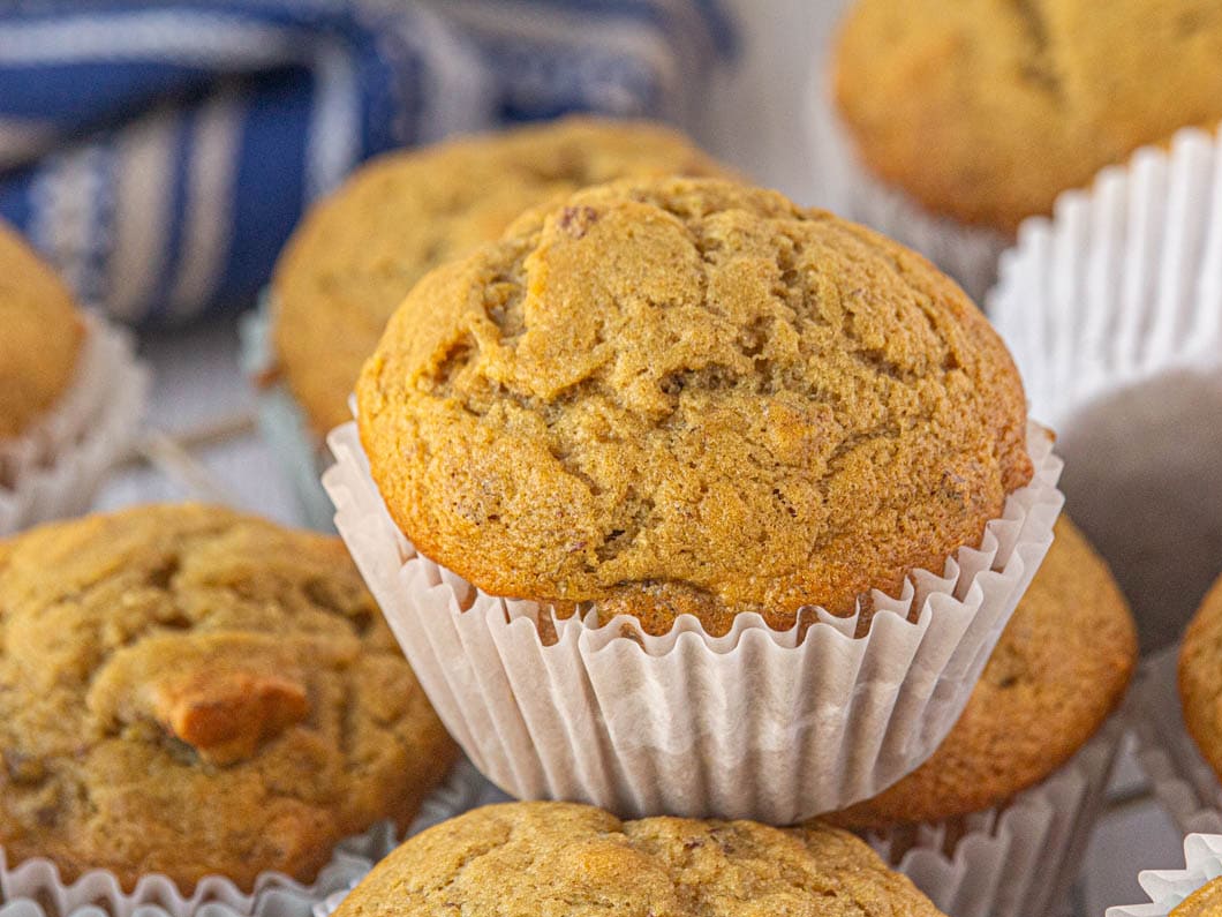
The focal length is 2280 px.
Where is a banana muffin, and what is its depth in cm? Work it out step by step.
Location: (693, 411)
Edge pixels: (361, 400), (1025, 422)
Size in pixels = √((1025 − 361)² + (422 − 400)²) = 664 px
Real size ≈ 6.7 cm
Distance from the camera = focal length × real size / size in pixels = 2280 × 6.7 / 664 = 23.0 cm
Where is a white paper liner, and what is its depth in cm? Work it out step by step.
Location: (700, 684)
Edge pixels: (417, 673), (977, 678)
Size in pixels = √((977 − 417)² + (678 − 673)²) = 560 px
Real size ≈ 5.8 cm
Distance from the camera = focal length × real size / size in pixels = 2280 × 5.8 / 560 = 23.6 cm
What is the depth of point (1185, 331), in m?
0.313
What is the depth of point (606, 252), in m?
0.234
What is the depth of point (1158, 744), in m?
0.275
